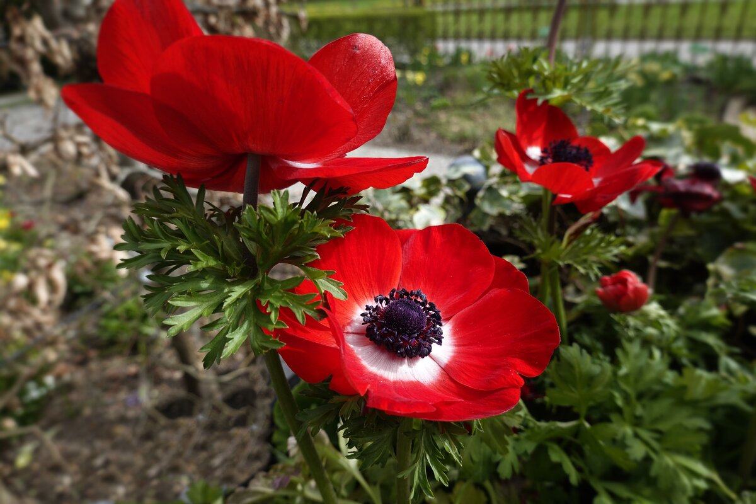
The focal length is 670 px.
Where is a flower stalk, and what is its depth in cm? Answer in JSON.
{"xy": [552, 270], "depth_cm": 27.3}
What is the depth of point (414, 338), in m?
0.197
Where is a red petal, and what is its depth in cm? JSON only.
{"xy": [252, 97], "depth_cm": 15.7}
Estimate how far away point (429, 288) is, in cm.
20.9
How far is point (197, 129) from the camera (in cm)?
16.5
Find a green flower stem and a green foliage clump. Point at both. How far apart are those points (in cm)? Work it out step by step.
Green flower stem: at (545, 228), depth ~ 27.6 cm
Green foliage clump: at (232, 261), depth ~ 17.8 cm
Difference across the image ~ 10.8 cm
Depth difference = 27.6 - 17.8 = 9.8 cm
Straight-line distance = sqrt(difference across the image**2 + depth difference**2) = sqrt(10.8**2 + 9.8**2) = 14.6 cm
